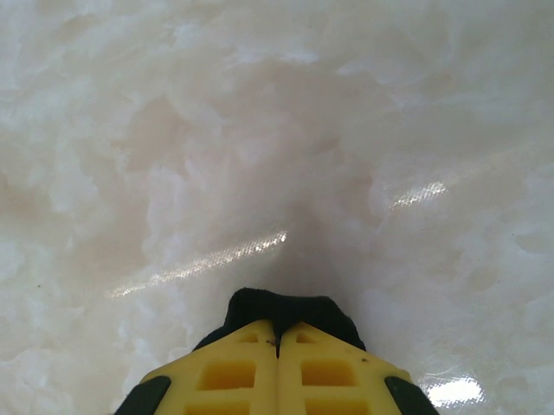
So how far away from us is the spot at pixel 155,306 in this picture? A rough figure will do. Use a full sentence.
The spot at pixel 155,306 sits 16cm from the camera.
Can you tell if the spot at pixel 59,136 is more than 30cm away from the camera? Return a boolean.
False
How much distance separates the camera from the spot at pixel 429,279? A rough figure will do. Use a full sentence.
The spot at pixel 429,279 sits 14cm from the camera.
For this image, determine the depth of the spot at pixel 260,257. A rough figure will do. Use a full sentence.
Looking through the camera, the spot at pixel 260,257 is about 15cm away.
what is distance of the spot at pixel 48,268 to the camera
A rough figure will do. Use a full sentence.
The camera sees the spot at pixel 48,268 at a depth of 17cm.
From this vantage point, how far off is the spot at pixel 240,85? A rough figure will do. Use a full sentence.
The distance between the lens and the spot at pixel 240,85 is 14cm.
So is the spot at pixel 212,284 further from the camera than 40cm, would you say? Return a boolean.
False
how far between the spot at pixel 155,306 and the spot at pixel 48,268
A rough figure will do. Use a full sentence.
The spot at pixel 155,306 and the spot at pixel 48,268 sit about 6cm from each other.
